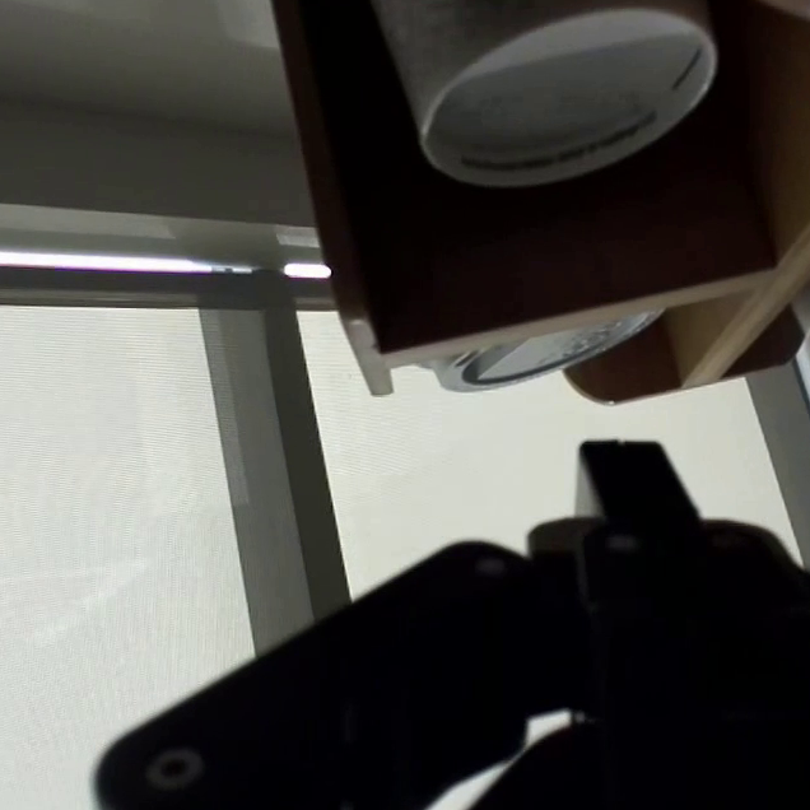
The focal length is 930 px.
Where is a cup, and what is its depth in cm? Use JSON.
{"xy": [547, 36], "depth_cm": 16.5}
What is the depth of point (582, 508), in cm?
14.9
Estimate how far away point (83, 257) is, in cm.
87.1
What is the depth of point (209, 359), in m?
0.944
